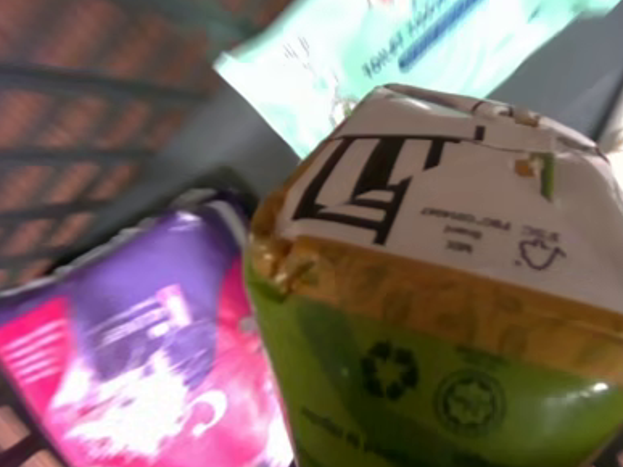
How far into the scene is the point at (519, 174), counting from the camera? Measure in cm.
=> 6.8 cm.
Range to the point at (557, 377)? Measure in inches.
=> 1.9 in.
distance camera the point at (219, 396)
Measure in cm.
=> 22.3 cm.
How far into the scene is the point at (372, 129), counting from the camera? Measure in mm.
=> 80 mm.
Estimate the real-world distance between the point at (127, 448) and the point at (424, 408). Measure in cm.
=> 21.7 cm.
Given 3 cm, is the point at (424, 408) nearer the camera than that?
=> No.
